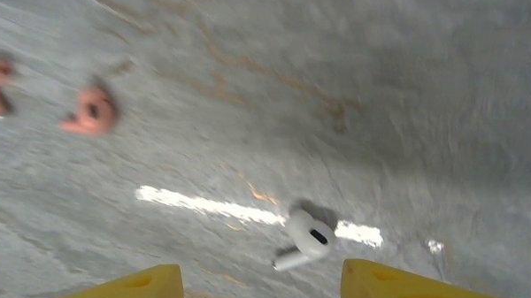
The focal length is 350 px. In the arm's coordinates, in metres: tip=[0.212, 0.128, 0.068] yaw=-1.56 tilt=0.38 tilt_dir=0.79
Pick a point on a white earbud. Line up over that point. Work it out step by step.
White earbud: pixel (314, 239)
Where the gripper would land: (298, 202)
Offset right in the image ~ 0.009 m
Offset up in the image ~ -0.010 m
Image right, in the arm's axes = (cos(yaw), sin(yaw)) = (cos(-1.56), sin(-1.56)) = (0.011, -1.000)
Image up, in the arm's axes = (-sin(yaw), cos(yaw)) = (1.000, 0.011)
Move = offset right * image right + offset up * image up = 0.009 * (0.011, -1.000) + (-0.010) * (1.000, 0.011) = (-0.010, -0.009) m
New position = tip + move = (0.212, 0.128) + (-0.010, -0.009) = (0.202, 0.119) m
Distance to move = sqrt((-0.010)**2 + (-0.009)**2) = 0.013 m
Already lined up (within 0.02 m)? 0.013 < 0.02, so yes
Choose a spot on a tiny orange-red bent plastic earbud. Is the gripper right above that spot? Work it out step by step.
Tiny orange-red bent plastic earbud: pixel (94, 119)
Where the gripper would land: (298, 202)
Offset right in the image ~ -0.089 m
Offset up in the image ~ 0.037 m
Image right, in the arm's axes = (cos(yaw), sin(yaw)) = (cos(-1.56), sin(-1.56)) = (0.011, -1.000)
Image up, in the arm's axes = (-sin(yaw), cos(yaw)) = (1.000, 0.011)
Move = offset right * image right + offset up * image up = -0.089 * (0.011, -1.000) + 0.037 * (1.000, 0.011) = (0.036, 0.089) m
New position = tip + move = (0.212, 0.128) + (0.036, 0.089) = (0.248, 0.217) m
Distance to move = sqrt(0.036**2 + 0.089**2) = 0.096 m
Lined up (within 0.02 m)? 0.096 >= 0.02, so no
